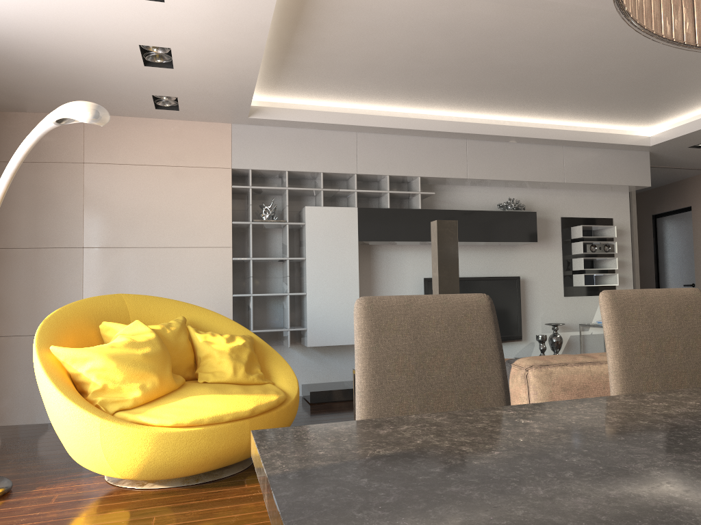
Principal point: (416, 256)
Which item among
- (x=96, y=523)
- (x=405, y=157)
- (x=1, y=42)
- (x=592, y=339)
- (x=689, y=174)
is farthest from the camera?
(x=689, y=174)

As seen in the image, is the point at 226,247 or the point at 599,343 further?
the point at 599,343

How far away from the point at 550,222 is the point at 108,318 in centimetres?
469

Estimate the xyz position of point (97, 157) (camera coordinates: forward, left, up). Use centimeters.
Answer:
(496, 263, 82)

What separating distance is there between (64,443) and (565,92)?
14.8 ft

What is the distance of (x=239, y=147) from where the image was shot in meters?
5.34

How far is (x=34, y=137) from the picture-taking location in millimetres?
2649

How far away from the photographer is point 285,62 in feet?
14.6

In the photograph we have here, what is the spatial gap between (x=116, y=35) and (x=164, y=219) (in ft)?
6.30

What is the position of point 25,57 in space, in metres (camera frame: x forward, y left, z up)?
(3.78, 2.46, 1.25)

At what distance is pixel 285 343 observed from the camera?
18.4 ft

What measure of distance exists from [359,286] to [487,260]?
5.21 ft

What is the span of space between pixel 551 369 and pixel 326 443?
180cm

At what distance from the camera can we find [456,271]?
2527 mm

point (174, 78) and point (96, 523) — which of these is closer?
point (96, 523)

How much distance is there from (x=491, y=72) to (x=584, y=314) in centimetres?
328

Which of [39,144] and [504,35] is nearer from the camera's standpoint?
[504,35]

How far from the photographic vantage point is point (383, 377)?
4.59ft

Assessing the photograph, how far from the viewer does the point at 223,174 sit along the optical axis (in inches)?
208

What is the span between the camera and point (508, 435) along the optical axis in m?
0.88

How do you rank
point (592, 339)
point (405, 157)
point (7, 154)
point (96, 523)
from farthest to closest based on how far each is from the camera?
point (592, 339) → point (405, 157) → point (7, 154) → point (96, 523)

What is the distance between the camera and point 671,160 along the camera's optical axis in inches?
290

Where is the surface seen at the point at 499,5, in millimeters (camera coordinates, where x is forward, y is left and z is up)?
(3635, -501, 1519)
